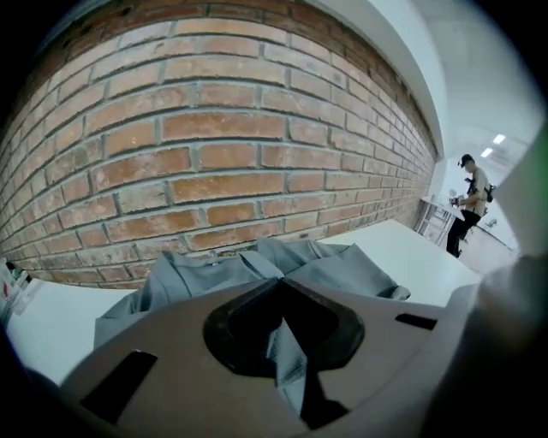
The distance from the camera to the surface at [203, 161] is 0.21 metres.
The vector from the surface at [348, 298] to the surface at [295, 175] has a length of 0.28 metres.
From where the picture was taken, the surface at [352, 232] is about 0.37 metres away.
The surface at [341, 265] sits 0.24 metres from the camera.
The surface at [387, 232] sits 0.37 metres from the camera.
